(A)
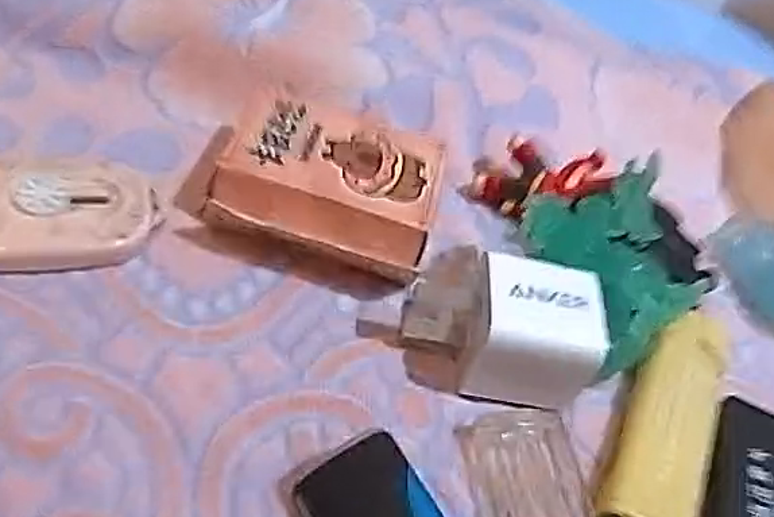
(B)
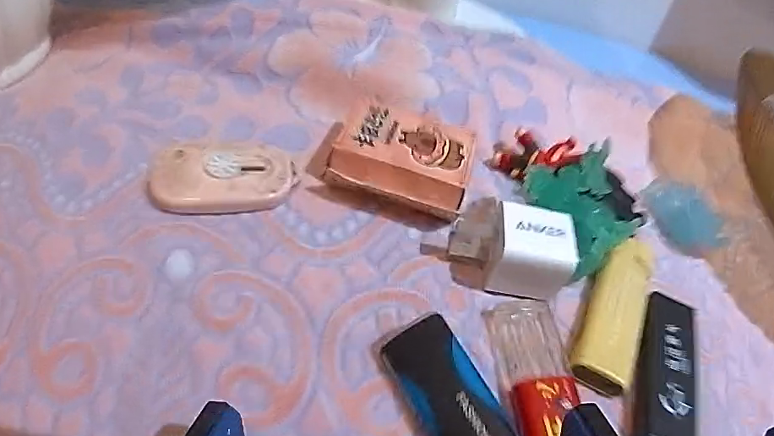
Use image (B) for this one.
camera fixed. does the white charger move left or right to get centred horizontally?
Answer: left
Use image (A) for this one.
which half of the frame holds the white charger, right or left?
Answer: right
